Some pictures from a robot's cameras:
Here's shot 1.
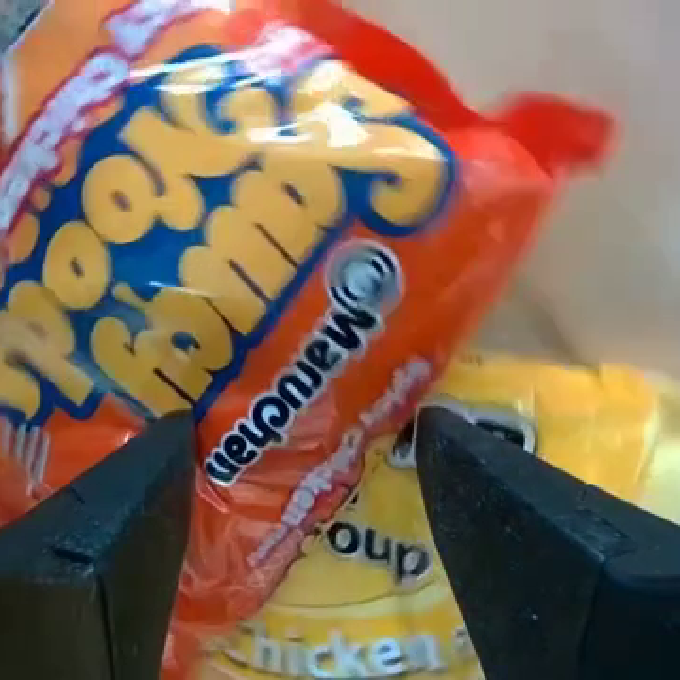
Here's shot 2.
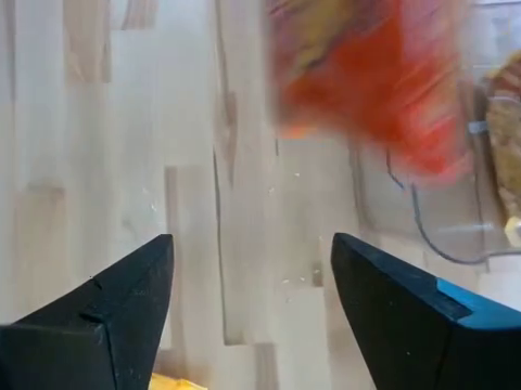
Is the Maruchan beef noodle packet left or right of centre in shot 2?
right
